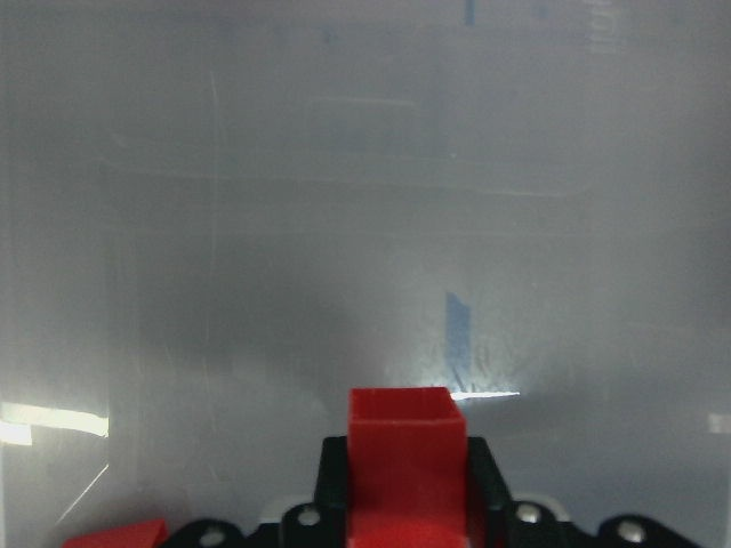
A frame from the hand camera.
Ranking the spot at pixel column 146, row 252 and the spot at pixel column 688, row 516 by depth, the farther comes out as the spot at pixel column 688, row 516.
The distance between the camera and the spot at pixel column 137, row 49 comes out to 19.7 centimetres.
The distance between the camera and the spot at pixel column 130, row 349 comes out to 20.4 centimetres.
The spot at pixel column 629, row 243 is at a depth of 22.5 centimetres.
